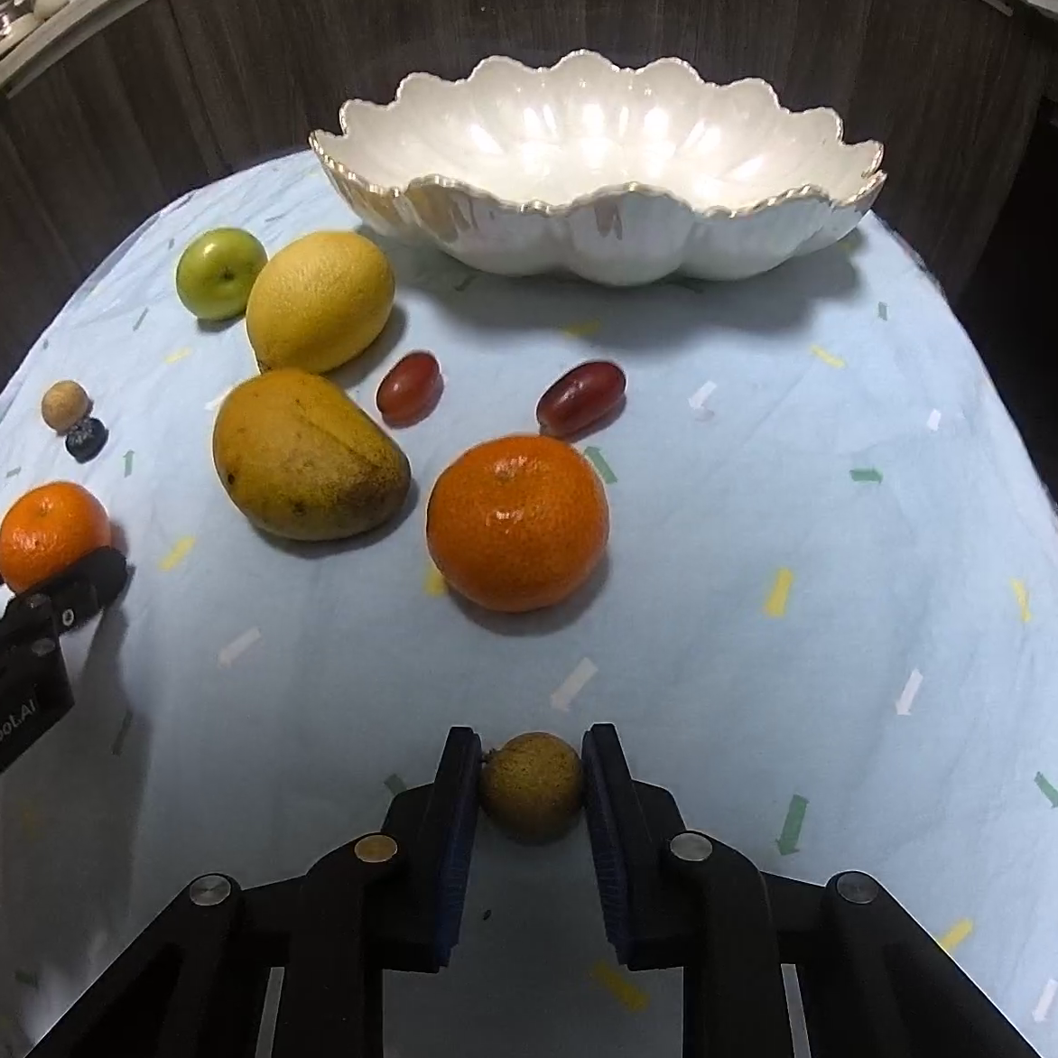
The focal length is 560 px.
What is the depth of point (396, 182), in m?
0.234
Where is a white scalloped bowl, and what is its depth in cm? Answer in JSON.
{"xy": [589, 168], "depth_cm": 26.6}
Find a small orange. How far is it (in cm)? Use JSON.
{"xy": [519, 506], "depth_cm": 12.5}
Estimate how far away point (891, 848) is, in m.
0.112
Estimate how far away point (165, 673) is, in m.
0.145
